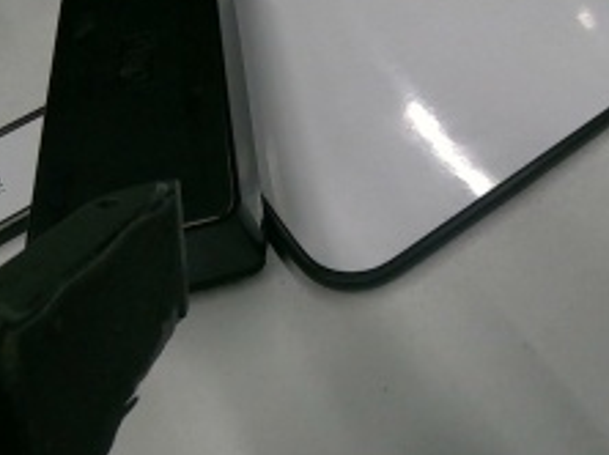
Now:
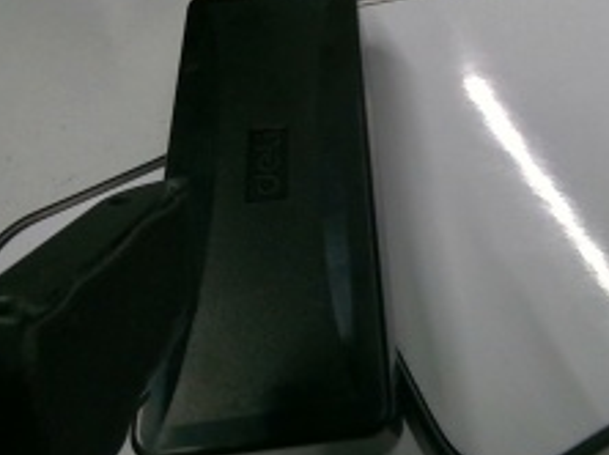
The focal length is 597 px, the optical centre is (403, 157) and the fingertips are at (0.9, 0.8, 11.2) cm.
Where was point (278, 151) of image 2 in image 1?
[145, 54]
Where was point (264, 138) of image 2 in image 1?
[133, 44]
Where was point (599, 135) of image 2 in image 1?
[428, 28]
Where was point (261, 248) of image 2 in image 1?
[130, 116]
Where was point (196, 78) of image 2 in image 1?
[72, 12]
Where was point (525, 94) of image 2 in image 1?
[369, 9]
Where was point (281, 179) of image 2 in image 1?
[147, 71]
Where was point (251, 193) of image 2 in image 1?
[121, 81]
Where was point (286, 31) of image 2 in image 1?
out of view
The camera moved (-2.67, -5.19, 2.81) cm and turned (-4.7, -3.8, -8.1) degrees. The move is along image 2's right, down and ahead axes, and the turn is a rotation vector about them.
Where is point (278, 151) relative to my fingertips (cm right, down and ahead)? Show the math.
In image 1: (145, 54)
Lens distortion: small
With the camera's turn undone = (145, 54) rotated by (4.7, 3.8, 8.1) degrees = (206, -27)
Parallax in y = -27 - 151 = -178 px
Pixels from centre = -27 - 157 = -184 px
Depth = (focal length * move down - pixels from centre * move ahead) / parallax = (597 * (-5.19) - (-184) * 2.81) / (-178) = (-3098.43 - (-517.04)) / (-178) = -2581.39 / (-178) = 14.5 cm
Right of the camera = (x - centre x) * depth / focal length = (278 - 403) * 14.5 / 597 = -3.0 cm
Down from the camera = (y - centre y) * depth / focal length = (151 - 157) * 14.5 / 597 = -0.1 cm
From the fingertips = (right, down, depth) - fingertips = (-3.0, -0.1, 14.5) - (0.9, 0.8, 11.2) = (-3.9, -0.9, 3.3) cm
Between the fingers? no
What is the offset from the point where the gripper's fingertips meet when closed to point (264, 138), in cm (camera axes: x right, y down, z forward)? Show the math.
In image 1: (133, 44)
Lens distortion: small
With the camera's turn undone = (133, 44) rotated by (4.7, 3.8, 8.1) degrees = (196, -38)
Parallax in y = -38 - 138 = -176 px
Pixels from centre = -38 - 157 = -195 px
Depth = (focal length * move down - pixels from centre * move ahead) / parallax = (597 * (-5.19) - (-195) * 2.81) / (-176) = (-3098.43 - (-547.95)) / (-176) = -2550.48 / (-176) = 14.5 cm
Right of the camera = (x - centre x) * depth / focal length = (264 - 403) * 14.5 / 597 = -3.4 cm
Down from the camera = (y - centre y) * depth / focal length = (138 - 157) * 14.5 / 597 = -0.5 cm
From the fingertips = (right, down, depth) - fingertips = (-3.4, -0.5, 14.5) - (0.9, 0.8, 11.2) = (-4.3, -1.3, 3.3) cm
Between the fingers? no
